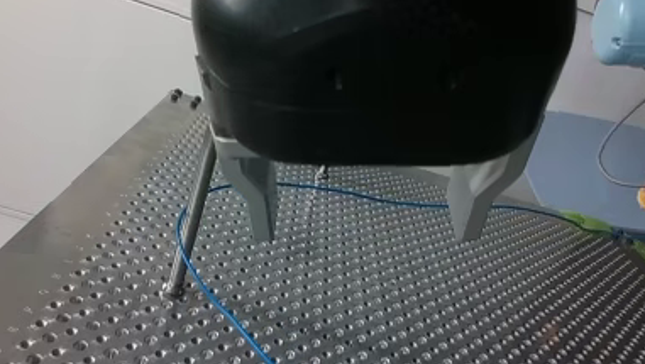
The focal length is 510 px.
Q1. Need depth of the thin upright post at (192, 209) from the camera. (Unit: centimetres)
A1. 38 cm

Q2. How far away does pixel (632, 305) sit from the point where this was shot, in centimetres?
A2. 66 cm

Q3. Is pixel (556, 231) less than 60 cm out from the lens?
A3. no

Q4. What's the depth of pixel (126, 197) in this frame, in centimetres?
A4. 51 cm

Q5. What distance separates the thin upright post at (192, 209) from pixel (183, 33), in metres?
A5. 0.96 m

